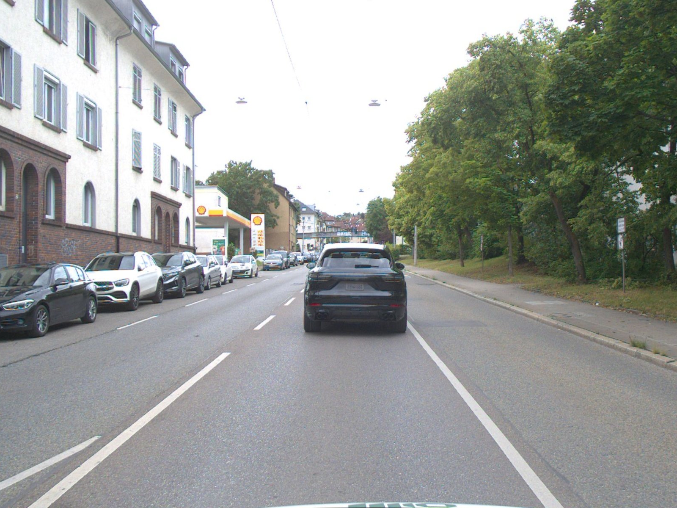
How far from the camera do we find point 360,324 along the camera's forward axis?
12529 millimetres

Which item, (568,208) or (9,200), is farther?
(568,208)

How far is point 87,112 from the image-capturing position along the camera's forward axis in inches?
1102

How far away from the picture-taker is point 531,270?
3489cm

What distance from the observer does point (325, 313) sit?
485 inches

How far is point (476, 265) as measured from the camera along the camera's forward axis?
4454 cm

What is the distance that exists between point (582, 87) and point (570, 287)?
10.5 metres

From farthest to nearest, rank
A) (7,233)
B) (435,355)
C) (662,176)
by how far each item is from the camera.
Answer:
(7,233), (662,176), (435,355)

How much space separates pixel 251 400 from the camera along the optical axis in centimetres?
716

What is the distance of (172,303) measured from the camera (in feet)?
72.8

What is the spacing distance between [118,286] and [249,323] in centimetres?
614

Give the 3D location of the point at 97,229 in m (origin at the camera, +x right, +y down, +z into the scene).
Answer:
(-9.75, -0.94, 28.10)

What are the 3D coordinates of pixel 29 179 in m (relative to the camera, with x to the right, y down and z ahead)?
(-10.09, -2.32, 22.76)

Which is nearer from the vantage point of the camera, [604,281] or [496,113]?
[604,281]

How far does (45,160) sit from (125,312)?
7150 mm

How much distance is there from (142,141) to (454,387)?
95.7 ft

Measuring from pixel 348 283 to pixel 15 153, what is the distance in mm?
14226

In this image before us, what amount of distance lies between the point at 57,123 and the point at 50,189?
2.30 m

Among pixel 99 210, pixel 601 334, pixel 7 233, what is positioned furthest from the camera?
pixel 99 210

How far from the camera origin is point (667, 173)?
52.4 feet

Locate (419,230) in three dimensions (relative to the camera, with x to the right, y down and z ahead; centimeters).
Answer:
(830, -230, 6954)

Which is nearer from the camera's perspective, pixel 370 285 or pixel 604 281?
pixel 370 285

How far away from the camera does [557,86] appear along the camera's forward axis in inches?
524
